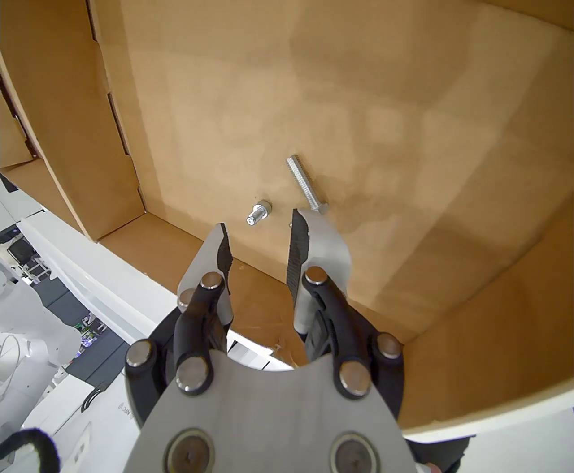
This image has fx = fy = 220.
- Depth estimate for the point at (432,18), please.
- Roughly 6.9 cm.
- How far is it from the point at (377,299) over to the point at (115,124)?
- Roughly 27.1 cm.
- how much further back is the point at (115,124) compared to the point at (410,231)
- The gap is 7.3 cm.
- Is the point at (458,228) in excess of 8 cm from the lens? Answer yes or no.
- Yes.
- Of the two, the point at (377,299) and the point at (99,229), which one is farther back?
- Probably the point at (99,229).
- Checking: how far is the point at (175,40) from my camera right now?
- The camera is 12.3 cm from the point at (175,40).
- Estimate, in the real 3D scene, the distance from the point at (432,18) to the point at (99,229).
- It's about 29.1 cm.
